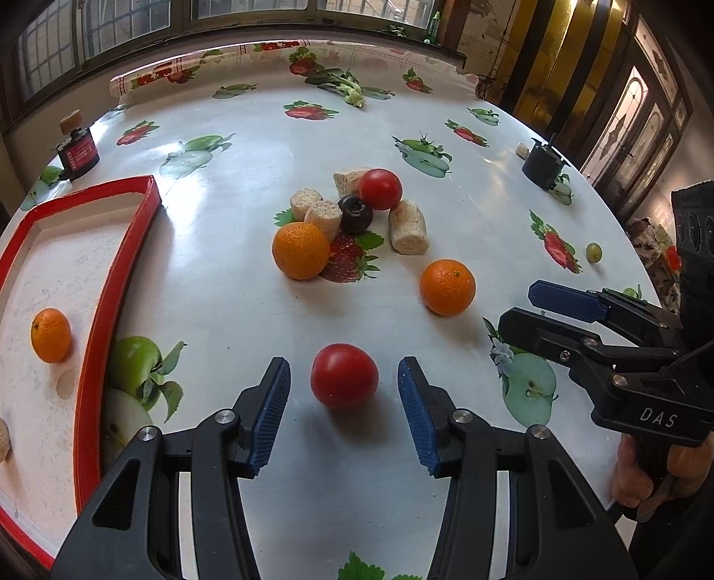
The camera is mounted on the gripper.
For the red tomato, the width is 32 millimeters.
Going straight from the leafy vegetable at (346, 85) to the dark fruit at (354, 214) covers 354 millimeters.
Comparing the dark fruit with the leafy vegetable, the object at greater depth is the leafy vegetable.
